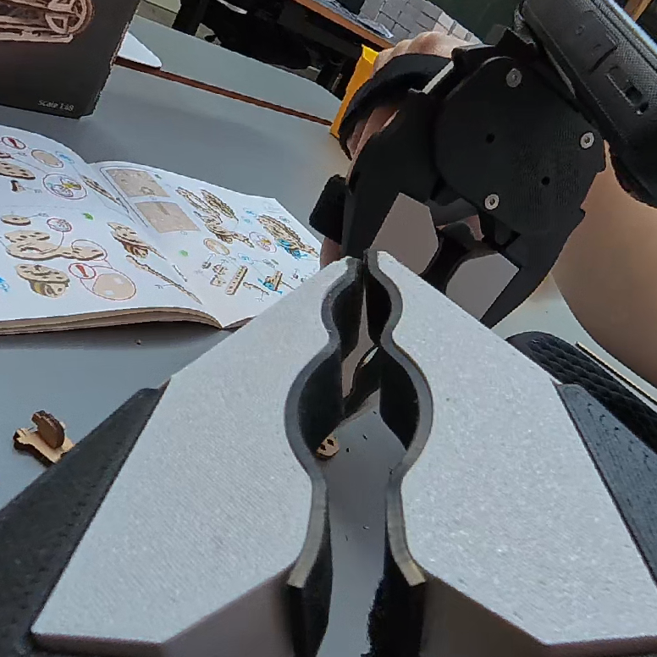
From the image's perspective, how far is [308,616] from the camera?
7.6cm

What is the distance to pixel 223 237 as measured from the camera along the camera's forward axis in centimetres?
38.8

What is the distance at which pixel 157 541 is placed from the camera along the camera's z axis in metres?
0.076

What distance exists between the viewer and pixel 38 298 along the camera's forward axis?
0.258 m

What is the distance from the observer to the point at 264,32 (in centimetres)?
306.4

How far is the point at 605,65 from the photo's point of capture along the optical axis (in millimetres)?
182
